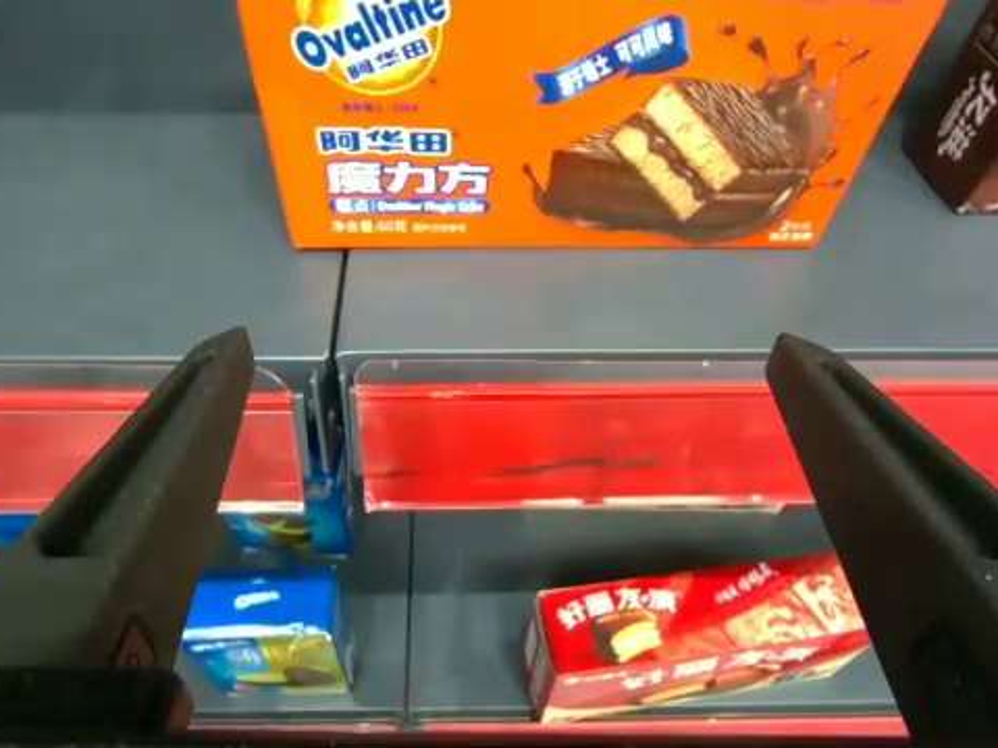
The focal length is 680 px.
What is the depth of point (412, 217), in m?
0.21
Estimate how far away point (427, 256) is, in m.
0.22
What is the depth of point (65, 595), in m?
0.07
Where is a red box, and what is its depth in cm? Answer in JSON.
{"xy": [639, 643], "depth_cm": 41.7}
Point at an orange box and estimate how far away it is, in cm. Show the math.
Pixel: (491, 123)
Endpoints: (267, 124), (878, 124)
Apparent size = 878 − 267 = 611 px
Physical size ≈ 16.6 cm
Distance = focal length × physical size ÷ apparent size = 680 × 16.6 ÷ 611 = 18.5 cm
